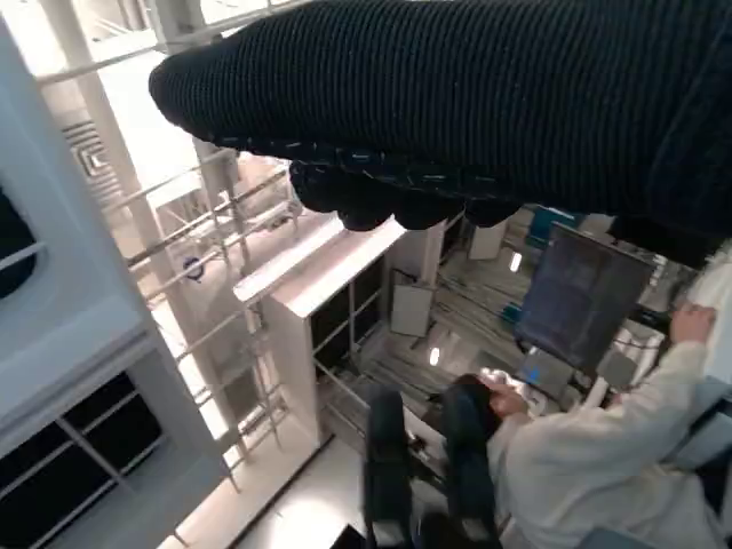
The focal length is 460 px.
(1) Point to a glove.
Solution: (x=482, y=103)
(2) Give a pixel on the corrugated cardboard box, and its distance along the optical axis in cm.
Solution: This image doesn't seem to have a corrugated cardboard box in it.
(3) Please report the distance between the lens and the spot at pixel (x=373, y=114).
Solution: Roughly 7 centimeters.
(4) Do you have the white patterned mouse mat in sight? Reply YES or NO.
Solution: NO.
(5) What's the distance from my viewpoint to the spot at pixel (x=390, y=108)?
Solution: Estimated at 6 centimeters.
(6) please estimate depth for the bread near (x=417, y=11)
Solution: This photo doesn't show any bread.
